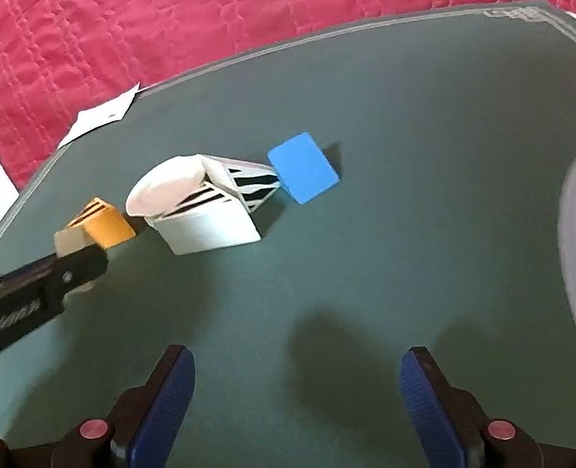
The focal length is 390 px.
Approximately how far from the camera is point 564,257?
112 millimetres

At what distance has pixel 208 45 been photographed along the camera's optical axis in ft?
1.791

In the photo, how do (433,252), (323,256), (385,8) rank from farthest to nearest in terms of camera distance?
(385,8) → (323,256) → (433,252)

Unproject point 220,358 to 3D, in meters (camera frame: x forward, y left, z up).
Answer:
(0.172, 0.032, -0.058)

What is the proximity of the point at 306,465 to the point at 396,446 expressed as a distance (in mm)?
34

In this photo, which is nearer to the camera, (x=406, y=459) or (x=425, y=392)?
(x=425, y=392)

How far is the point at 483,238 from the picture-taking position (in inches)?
6.70

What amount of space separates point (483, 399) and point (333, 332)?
70 mm

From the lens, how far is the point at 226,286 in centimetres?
20.5

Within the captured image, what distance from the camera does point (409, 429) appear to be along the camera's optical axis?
12.2 centimetres

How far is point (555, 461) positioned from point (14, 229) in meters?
0.519

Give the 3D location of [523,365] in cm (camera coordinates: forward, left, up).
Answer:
(12.2, -9.0, -4.9)

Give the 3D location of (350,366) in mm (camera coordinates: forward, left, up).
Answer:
(149, -25, -53)

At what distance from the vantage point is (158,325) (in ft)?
0.655

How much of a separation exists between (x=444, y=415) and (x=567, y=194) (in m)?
0.113

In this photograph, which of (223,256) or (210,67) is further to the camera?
(210,67)

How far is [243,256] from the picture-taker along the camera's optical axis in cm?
21.8

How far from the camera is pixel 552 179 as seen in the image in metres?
0.179

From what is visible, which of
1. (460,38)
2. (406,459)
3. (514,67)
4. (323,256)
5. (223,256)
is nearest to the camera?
(406,459)

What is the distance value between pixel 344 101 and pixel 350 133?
0.055m

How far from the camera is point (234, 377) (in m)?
0.162

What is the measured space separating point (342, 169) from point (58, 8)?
2.102 feet

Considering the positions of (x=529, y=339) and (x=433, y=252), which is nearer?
(x=529, y=339)
